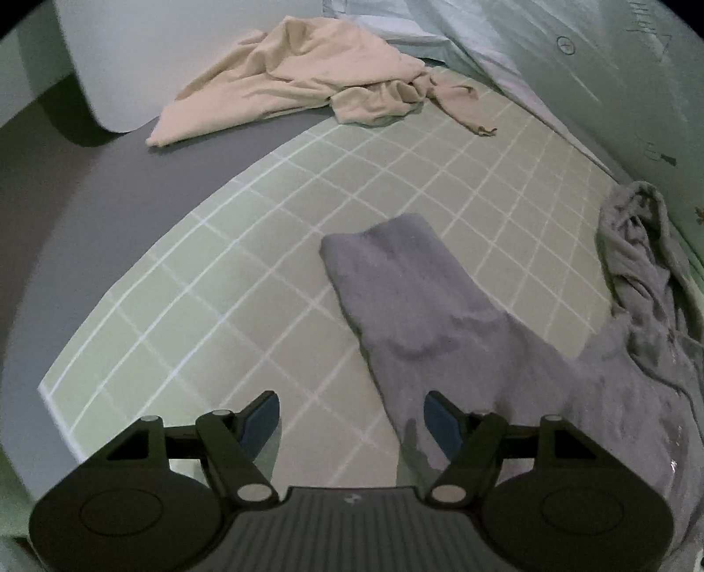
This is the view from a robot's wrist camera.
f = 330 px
the grey garment seen at x=440, y=317 depth (from camera) = 8 inches
pixel x=101, y=363 distance from viewpoint = 7 inches
the green checked mat seen at x=220, y=308 observed depth = 8 inches
